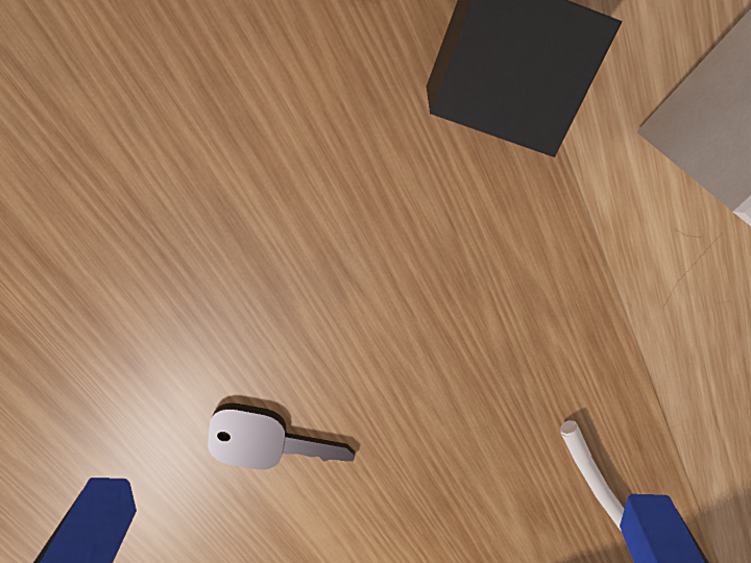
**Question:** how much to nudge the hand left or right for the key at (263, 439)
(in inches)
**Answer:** Left by 1.4 inches.

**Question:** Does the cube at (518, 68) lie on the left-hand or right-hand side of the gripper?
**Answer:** Right.

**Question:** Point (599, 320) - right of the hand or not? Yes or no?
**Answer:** Yes.

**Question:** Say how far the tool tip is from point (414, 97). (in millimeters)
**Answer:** 82 millimeters.

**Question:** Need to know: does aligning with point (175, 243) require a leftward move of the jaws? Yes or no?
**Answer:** Yes.

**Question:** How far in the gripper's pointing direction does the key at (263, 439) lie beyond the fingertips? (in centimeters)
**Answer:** 5.9 centimeters.

